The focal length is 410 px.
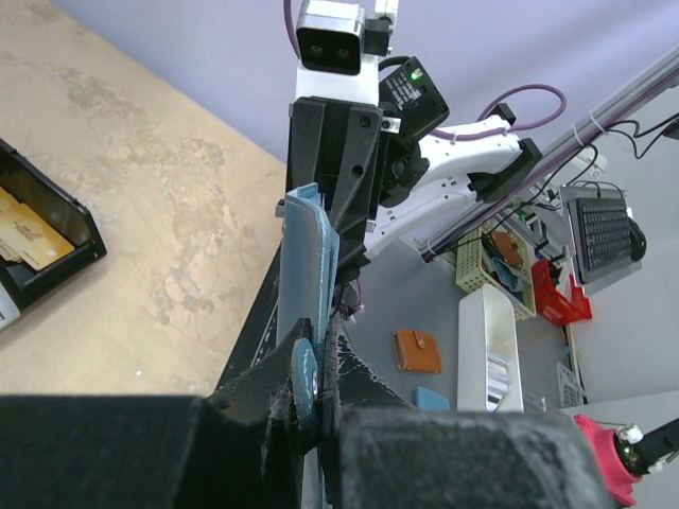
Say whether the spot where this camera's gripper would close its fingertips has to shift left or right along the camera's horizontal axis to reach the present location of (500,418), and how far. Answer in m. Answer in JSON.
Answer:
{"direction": "right", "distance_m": 0.021}

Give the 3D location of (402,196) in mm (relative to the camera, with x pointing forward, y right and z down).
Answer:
(441, 62, -66)

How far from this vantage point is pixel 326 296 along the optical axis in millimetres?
137

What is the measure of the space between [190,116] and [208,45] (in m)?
0.139

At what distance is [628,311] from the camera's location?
269.8 cm

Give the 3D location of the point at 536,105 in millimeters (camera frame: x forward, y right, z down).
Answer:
(756, 354, -282)

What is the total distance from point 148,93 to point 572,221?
0.796 metres

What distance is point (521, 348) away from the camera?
8.337 ft

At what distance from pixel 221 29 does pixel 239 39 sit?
3.7 centimetres

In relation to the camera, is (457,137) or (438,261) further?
(438,261)

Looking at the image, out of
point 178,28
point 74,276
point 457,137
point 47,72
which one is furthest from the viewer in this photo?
point 178,28

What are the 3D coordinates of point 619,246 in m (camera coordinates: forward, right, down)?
(0.840, 0.564, -0.024)

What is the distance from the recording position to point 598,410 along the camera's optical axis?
2433mm

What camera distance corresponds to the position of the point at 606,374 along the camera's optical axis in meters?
2.624

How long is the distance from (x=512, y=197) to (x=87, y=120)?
2.586ft

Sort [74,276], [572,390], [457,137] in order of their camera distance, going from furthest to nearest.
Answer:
[572,390] → [74,276] → [457,137]

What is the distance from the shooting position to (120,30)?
79.8 centimetres

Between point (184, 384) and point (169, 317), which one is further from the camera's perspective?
point (169, 317)

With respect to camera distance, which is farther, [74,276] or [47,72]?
[47,72]

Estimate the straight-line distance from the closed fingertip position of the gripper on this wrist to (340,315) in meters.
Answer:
0.584

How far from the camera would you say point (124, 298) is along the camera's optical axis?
0.552 metres

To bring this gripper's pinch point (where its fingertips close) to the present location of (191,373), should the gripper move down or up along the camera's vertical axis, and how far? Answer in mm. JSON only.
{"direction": "down", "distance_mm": 131}

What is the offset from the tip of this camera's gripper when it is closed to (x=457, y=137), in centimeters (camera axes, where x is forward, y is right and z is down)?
(33.8, 14.2, -16.8)

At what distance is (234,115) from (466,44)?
19.02 inches

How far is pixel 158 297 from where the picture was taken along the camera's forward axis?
22.84 inches

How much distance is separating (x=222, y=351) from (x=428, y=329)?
1.484ft

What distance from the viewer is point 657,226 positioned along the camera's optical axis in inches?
100.06
